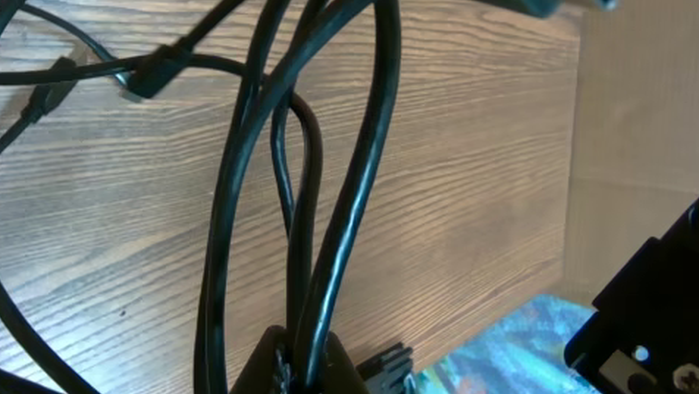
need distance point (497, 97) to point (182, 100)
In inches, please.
16.4 in
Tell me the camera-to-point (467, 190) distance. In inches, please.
23.9 in
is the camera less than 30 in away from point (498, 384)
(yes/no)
no
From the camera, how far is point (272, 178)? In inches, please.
15.9 in
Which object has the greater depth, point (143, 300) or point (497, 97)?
point (497, 97)
